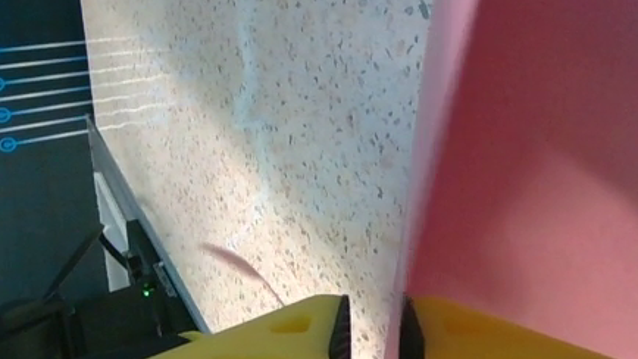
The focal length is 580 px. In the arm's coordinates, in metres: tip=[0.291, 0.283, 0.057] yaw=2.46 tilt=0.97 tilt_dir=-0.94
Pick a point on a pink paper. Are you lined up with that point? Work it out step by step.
Pink paper: pixel (624, 194)
Going straight down, the gripper lands at: (563, 241)
Offset right in the picture ≈ 0.012 m
Offset up in the picture ≈ 0.014 m
Picture right, in the arm's axes = (cos(yaw), sin(yaw)) = (cos(2.46), sin(2.46)) = (-0.777, 0.630)
Picture up, in the arm's axes = (-sin(yaw), cos(yaw)) = (-0.630, -0.777)
Move = offset right · picture right + offset up · picture up = 0.012 · (-0.777, 0.630) + 0.014 · (-0.630, -0.777) = (-0.018, -0.003) m
Target = tip + move = (0.291, 0.283) + (-0.018, -0.003) = (0.273, 0.280) m
Distance to move = √((-0.018)² + (-0.003)²) = 0.018 m
Lined up (within 0.02 m)? 0.018 < 0.02, so yes
